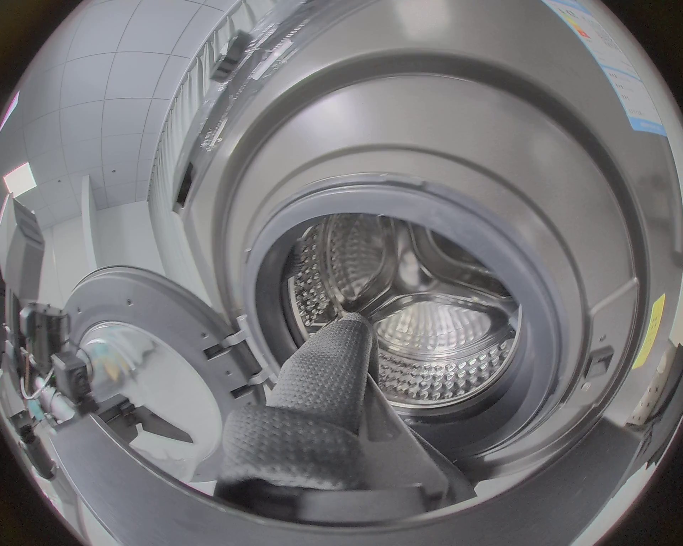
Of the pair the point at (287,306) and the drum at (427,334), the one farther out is the drum at (427,334).
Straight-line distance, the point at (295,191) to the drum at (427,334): 451 millimetres.
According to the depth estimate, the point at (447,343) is 401 millimetres from the camera.
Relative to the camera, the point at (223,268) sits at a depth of 239 millimetres.
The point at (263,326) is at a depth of 242 millimetres.
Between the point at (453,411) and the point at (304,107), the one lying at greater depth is the point at (453,411).
